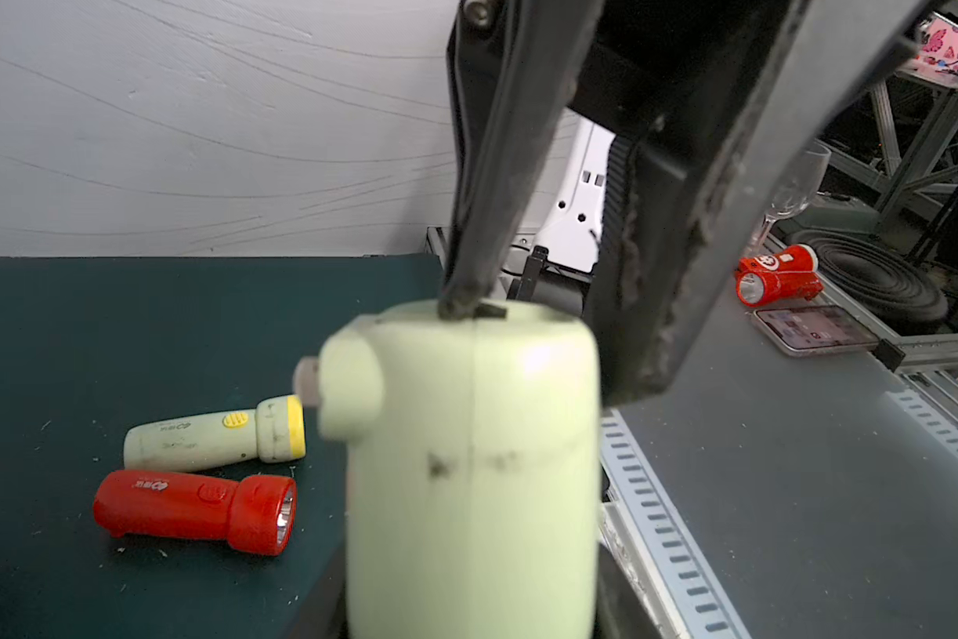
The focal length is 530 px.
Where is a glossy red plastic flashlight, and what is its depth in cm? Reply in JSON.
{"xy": [242, 513], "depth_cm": 34.0}
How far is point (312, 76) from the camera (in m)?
0.590
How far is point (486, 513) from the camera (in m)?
0.067
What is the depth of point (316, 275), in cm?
61.3
